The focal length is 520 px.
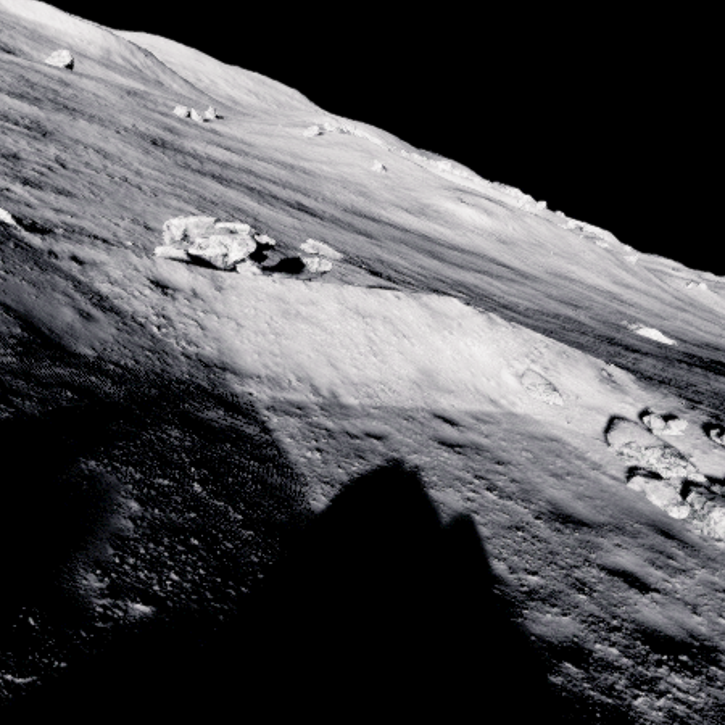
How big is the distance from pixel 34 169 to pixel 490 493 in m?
41.4

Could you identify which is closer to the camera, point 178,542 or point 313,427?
point 178,542

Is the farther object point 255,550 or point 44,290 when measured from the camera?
point 44,290

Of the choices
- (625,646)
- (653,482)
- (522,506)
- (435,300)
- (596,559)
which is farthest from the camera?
(435,300)

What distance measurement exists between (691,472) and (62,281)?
11312mm

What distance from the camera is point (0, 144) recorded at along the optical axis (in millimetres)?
40917

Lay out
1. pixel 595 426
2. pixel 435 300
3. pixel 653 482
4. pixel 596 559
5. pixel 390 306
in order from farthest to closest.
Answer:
1. pixel 435 300
2. pixel 390 306
3. pixel 595 426
4. pixel 653 482
5. pixel 596 559

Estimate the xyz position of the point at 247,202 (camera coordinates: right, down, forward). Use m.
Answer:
(-11.69, -16.21, 54.70)

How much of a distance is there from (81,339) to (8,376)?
5.58 ft

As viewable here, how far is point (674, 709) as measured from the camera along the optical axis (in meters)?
4.33

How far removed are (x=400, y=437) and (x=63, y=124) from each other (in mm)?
66861

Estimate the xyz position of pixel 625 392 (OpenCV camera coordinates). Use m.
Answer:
(6.31, 0.74, 12.10)

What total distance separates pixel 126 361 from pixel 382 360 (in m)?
4.98

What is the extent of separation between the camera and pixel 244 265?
1140cm

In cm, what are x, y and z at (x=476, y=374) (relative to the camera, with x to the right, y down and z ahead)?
(256, 30, 1147)

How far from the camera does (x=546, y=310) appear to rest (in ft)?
187

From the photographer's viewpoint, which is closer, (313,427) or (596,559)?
(596,559)

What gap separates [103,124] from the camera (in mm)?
71185

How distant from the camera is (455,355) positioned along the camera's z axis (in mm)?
11725

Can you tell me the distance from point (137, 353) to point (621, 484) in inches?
324

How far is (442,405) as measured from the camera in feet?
33.1

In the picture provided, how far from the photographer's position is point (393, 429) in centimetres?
849

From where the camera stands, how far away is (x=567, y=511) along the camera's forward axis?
7368 mm
